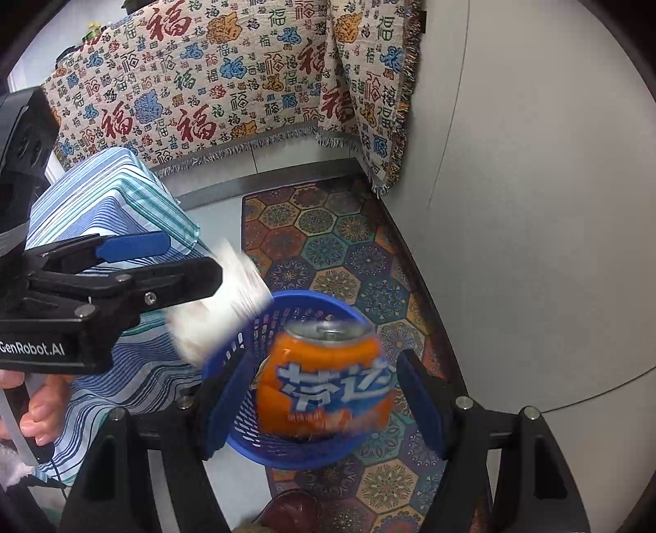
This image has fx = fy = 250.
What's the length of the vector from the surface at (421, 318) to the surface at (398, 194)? ~326 millimetres
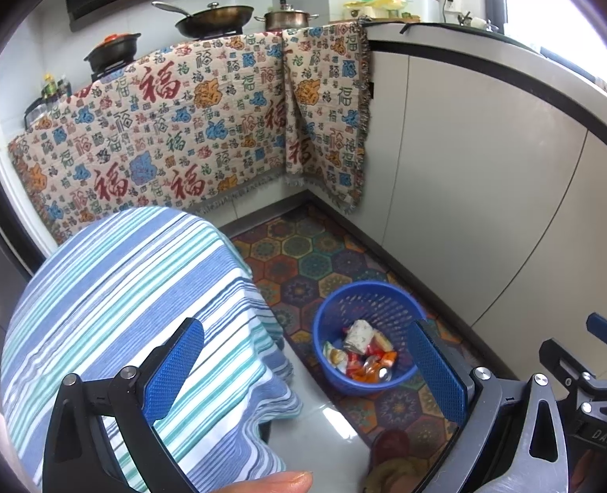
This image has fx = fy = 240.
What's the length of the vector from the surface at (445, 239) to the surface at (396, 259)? ~241 millimetres
